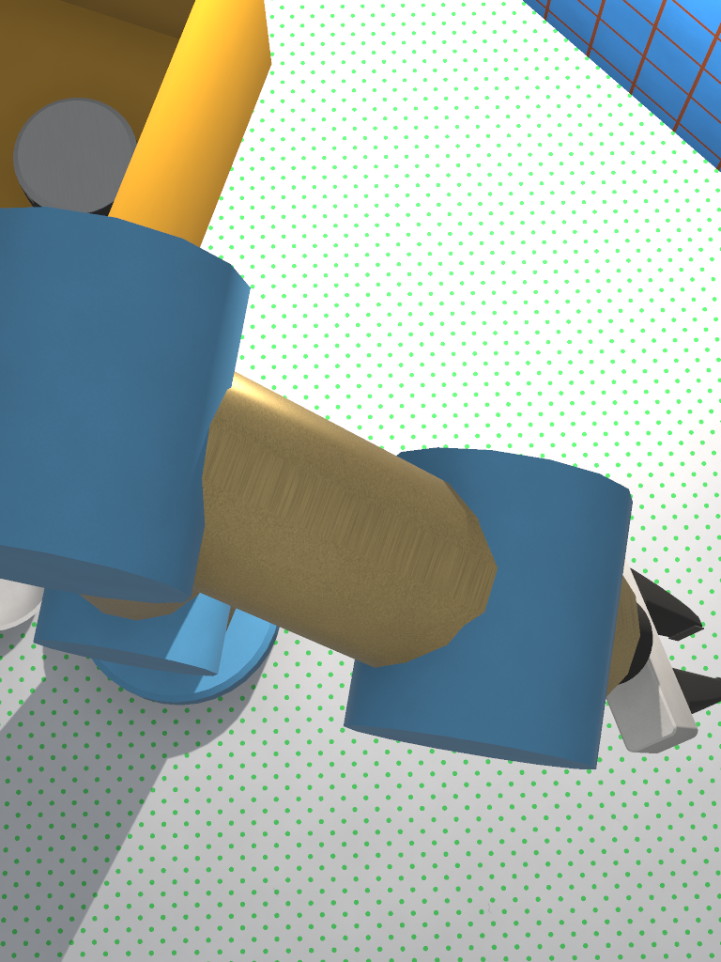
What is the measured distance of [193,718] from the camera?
1.040 meters

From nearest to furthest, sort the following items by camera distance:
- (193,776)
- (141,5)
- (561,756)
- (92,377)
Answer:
(92,377) → (561,756) → (193,776) → (141,5)

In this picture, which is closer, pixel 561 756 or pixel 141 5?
pixel 561 756

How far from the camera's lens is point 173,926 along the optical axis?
1013 mm

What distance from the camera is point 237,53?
3.366 ft

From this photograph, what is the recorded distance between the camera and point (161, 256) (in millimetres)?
515

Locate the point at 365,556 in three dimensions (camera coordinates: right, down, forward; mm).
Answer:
(2, 27, 569)

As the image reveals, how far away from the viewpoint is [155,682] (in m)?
1.010

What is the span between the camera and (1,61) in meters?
1.134

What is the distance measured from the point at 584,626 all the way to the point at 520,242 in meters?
0.546

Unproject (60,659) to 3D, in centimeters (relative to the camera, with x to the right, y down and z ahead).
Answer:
(-19.7, 11.8, 104.8)

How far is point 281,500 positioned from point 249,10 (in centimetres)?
56.2

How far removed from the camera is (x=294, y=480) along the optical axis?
55.2 centimetres

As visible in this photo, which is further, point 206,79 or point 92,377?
point 206,79

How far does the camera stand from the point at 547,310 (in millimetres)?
1098

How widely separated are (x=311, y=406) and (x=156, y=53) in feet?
0.926

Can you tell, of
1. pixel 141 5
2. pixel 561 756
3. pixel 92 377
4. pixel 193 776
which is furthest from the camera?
pixel 141 5

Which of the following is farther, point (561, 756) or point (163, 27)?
point (163, 27)

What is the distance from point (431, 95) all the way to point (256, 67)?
0.419 feet

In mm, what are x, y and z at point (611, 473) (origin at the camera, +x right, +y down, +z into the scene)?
(169, -5, 1074)

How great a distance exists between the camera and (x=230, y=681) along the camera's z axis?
1.012 metres

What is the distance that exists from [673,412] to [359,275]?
235mm

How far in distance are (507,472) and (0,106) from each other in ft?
2.157
